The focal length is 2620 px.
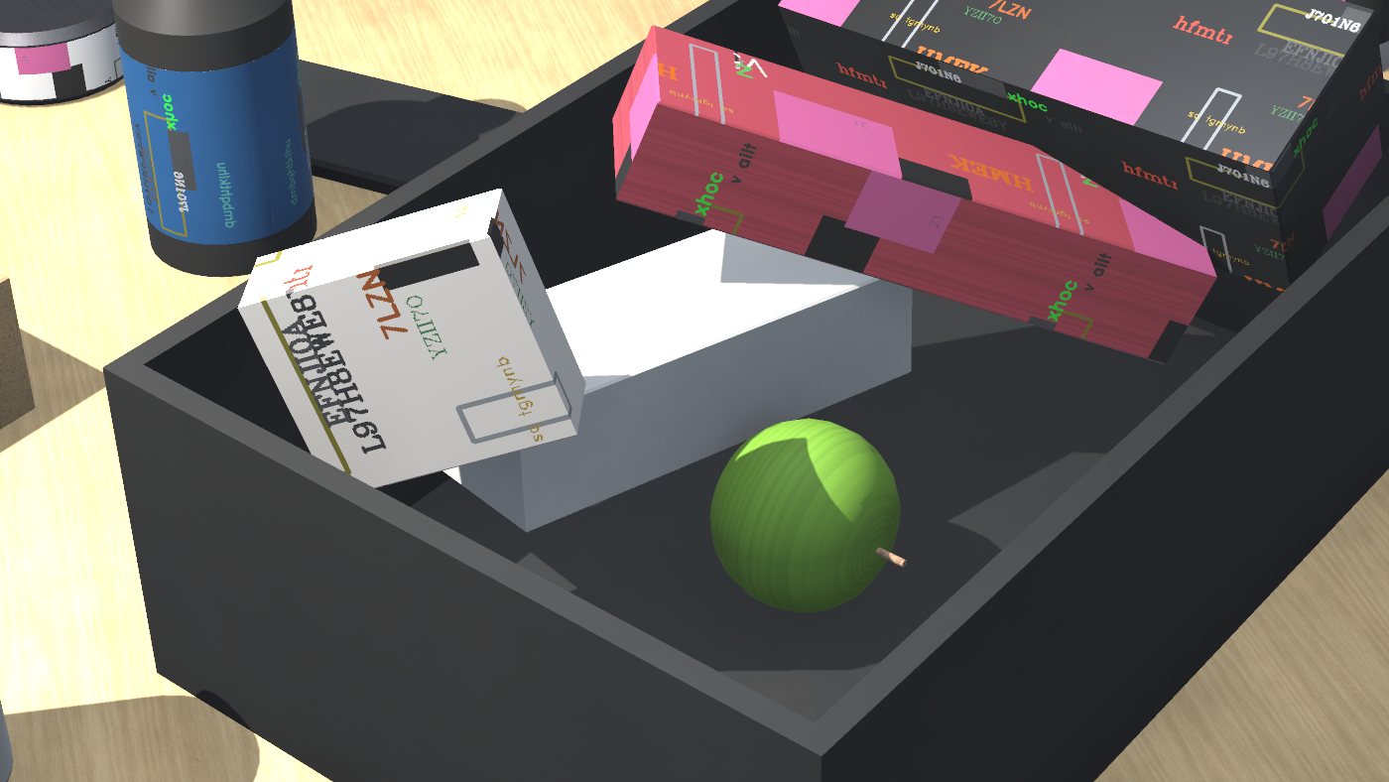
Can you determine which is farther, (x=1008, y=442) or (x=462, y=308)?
(x=1008, y=442)

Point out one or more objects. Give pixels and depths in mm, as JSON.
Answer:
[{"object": "box", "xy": [899, 196], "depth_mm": 828}]

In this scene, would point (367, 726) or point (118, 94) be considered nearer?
point (367, 726)

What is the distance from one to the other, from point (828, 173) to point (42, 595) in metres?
0.294

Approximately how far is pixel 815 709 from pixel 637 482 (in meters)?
0.093

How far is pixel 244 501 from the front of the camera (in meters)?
0.749

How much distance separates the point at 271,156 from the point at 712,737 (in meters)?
0.415

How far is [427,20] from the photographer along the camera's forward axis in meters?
1.182

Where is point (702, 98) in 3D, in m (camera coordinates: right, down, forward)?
(0.003, -0.091, 0.816)

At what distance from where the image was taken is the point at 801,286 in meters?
0.851

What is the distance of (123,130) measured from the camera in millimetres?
1106

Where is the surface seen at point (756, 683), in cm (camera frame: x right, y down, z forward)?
(1.9, 8.9, 79.5)

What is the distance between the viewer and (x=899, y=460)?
914 mm

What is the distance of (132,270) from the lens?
1021 millimetres

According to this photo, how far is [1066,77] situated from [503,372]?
0.222 meters

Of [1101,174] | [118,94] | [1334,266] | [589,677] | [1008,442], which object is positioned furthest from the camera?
[118,94]

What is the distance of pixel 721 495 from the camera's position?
828 mm

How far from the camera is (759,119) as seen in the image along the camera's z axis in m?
0.819
